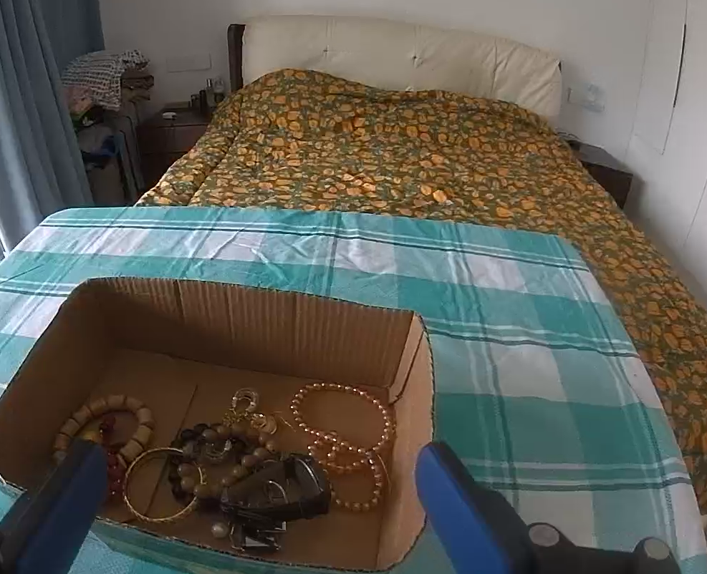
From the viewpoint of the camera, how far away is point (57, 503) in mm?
75

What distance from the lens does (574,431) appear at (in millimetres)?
367

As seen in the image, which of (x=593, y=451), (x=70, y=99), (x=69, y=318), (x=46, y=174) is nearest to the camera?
(x=69, y=318)

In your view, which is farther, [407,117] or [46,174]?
[407,117]

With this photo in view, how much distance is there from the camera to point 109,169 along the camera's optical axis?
6.427 feet

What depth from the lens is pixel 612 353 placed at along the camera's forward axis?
45.8 centimetres

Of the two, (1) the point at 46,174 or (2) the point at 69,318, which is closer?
(2) the point at 69,318

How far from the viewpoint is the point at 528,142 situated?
6.271ft

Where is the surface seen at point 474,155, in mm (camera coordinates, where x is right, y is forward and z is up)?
(534, 1785, 558)

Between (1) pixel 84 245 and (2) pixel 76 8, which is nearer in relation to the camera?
(1) pixel 84 245

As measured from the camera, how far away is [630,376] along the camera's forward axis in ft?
1.40

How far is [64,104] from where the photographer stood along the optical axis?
148.8 centimetres

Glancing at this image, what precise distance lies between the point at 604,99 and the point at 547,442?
2.62 metres

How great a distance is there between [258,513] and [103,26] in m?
2.73

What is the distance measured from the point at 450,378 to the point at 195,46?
2.37 metres

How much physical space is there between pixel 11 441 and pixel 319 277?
373 mm

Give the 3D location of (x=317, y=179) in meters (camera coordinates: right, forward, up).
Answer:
(-0.113, 1.470, 0.367)

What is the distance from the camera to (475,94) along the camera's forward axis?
80.69 inches

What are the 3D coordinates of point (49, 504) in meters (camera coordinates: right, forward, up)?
(-0.067, 0.073, -0.050)

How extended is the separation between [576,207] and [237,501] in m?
1.61

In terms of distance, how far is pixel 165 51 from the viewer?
207.3 centimetres

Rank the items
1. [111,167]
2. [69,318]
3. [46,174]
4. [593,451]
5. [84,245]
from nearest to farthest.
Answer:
1. [69,318]
2. [593,451]
3. [84,245]
4. [46,174]
5. [111,167]

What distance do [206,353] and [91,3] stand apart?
2561 millimetres
